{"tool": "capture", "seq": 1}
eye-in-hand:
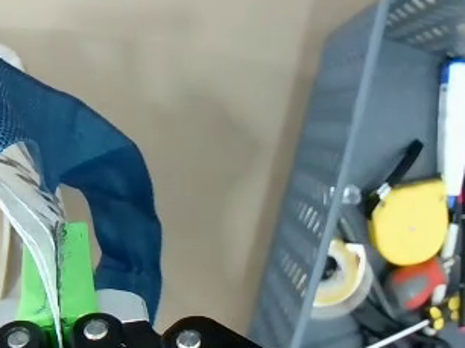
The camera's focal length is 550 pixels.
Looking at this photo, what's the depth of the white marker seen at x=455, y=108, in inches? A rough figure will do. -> 14
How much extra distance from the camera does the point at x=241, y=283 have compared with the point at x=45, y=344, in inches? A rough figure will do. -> 11
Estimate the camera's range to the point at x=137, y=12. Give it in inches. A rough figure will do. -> 15
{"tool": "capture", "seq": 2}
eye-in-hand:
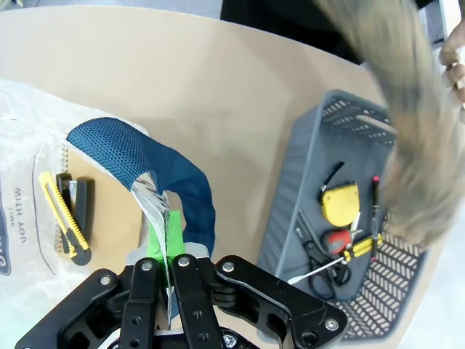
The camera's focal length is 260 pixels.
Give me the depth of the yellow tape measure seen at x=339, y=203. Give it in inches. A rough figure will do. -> 13
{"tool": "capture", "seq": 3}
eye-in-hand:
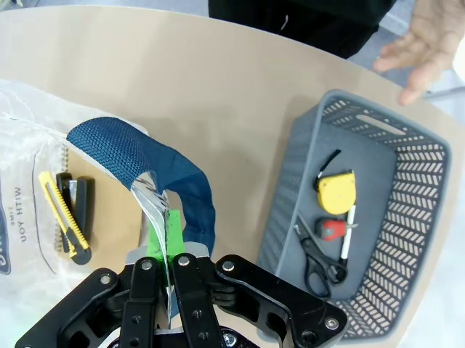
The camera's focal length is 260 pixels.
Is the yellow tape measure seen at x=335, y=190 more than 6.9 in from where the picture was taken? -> Yep
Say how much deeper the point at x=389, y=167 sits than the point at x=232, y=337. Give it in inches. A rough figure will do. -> 11
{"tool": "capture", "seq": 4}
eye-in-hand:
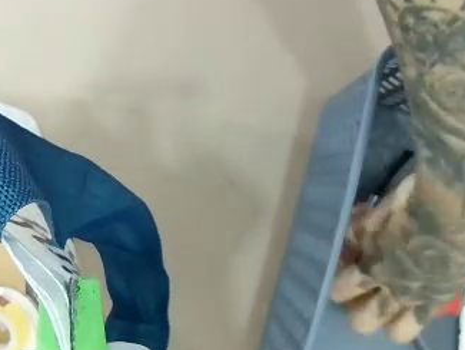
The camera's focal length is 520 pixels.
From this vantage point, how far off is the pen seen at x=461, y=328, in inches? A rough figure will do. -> 14
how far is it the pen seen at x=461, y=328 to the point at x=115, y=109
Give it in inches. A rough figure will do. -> 12
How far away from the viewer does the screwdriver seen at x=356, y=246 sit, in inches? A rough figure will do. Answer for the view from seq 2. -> 14
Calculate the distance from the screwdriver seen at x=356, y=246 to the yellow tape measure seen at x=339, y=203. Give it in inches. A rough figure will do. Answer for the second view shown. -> 3
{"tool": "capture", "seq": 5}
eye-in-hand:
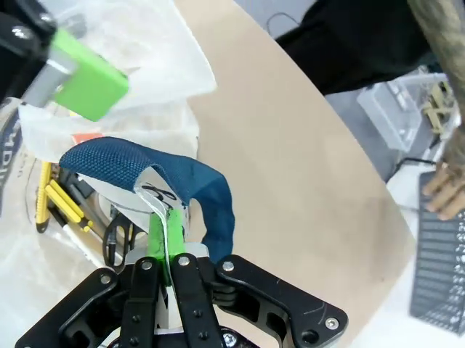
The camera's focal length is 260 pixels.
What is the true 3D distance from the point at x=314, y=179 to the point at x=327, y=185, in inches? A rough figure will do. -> 1
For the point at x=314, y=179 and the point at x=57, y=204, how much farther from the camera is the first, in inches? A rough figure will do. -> 5
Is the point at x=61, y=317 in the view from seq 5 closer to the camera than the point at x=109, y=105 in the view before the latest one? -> Yep
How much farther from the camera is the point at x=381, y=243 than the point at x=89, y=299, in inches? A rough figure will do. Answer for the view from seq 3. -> 10
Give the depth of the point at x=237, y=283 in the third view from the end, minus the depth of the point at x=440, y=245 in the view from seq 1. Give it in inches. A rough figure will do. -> -10
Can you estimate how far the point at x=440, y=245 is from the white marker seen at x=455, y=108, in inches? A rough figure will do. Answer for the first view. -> 4
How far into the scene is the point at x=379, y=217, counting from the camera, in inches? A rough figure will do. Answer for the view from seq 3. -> 14
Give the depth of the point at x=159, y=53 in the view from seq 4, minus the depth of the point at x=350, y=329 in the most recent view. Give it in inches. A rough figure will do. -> -4
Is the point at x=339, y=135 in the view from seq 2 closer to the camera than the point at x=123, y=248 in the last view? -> Nope
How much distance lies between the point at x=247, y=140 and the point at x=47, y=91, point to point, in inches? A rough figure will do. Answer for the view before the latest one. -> 6
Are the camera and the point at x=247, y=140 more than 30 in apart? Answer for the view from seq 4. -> Nope
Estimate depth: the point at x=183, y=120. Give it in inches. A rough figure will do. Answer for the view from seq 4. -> 14
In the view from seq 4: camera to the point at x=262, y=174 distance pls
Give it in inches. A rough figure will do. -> 14
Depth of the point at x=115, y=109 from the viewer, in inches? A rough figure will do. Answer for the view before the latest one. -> 14
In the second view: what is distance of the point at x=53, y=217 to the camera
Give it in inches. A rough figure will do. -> 11
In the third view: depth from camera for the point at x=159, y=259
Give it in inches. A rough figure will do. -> 4
